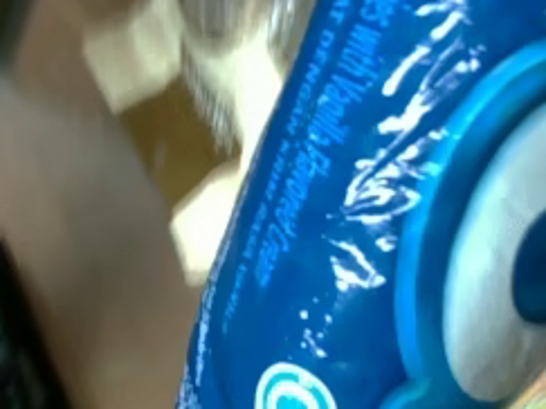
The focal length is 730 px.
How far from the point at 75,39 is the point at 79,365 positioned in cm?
21.7

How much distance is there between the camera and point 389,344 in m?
0.070

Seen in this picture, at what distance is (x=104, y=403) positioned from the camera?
1.453 ft

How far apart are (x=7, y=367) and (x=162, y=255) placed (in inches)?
6.45

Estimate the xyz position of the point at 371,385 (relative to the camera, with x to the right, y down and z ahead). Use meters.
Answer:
(0.010, 0.018, 0.070)

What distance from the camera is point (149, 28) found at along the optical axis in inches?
15.30

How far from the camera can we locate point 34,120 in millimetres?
539

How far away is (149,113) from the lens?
37.7 centimetres

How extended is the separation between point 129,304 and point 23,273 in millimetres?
155

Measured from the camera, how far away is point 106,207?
45.2 centimetres

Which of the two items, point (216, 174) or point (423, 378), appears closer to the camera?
point (423, 378)

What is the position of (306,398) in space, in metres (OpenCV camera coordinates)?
(0.003, 0.020, 0.072)

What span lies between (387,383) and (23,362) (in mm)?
462

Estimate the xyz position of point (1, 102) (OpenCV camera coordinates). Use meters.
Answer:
(-0.220, -0.082, 0.589)

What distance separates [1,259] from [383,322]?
54.5 centimetres

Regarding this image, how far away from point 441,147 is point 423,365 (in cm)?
2.1

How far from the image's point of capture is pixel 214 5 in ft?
1.070

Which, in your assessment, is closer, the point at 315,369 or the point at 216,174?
the point at 315,369

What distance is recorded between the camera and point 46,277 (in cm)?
51.2

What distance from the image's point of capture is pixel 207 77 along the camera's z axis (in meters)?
0.339
